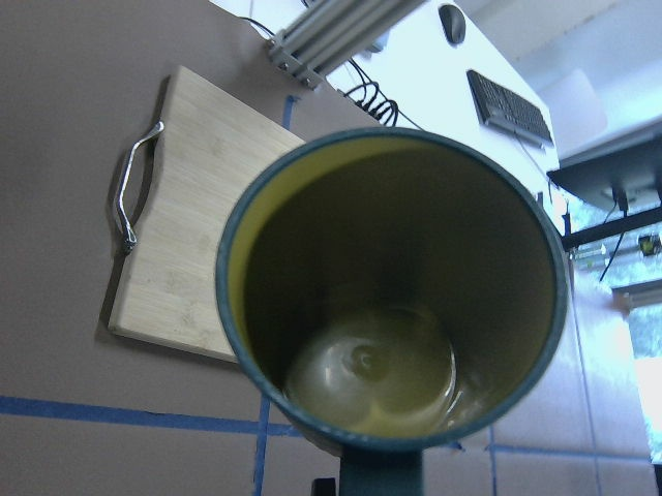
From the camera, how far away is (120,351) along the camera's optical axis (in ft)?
1.105

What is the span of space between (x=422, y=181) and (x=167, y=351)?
0.289m

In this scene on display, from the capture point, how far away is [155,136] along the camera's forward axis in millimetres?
389

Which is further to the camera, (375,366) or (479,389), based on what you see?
(375,366)

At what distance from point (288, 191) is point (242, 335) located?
3.9cm

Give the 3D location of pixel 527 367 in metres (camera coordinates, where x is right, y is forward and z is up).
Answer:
(0.043, 0.105, -0.026)

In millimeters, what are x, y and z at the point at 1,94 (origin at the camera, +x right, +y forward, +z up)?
(-223, 323, 106)

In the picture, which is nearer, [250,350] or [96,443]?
[250,350]

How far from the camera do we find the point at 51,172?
0.334 meters

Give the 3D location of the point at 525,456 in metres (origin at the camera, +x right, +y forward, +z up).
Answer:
(0.293, 0.724, -0.310)

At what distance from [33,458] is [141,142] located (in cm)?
23.3

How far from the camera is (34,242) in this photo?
315 millimetres

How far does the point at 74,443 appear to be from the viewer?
0.302 metres

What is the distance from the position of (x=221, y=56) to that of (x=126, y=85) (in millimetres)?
117

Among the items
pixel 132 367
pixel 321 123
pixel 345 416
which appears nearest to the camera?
pixel 345 416

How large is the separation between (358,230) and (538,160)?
143.1cm

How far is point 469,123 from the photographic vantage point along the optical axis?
112.8 cm

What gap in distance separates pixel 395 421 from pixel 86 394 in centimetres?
24.5

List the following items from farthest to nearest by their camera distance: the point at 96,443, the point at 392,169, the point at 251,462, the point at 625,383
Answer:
the point at 625,383 → the point at 251,462 → the point at 96,443 → the point at 392,169

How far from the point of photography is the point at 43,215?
12.72 inches

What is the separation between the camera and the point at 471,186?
125mm

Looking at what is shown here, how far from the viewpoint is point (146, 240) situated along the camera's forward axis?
1.171ft

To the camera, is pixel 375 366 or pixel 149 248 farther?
pixel 149 248
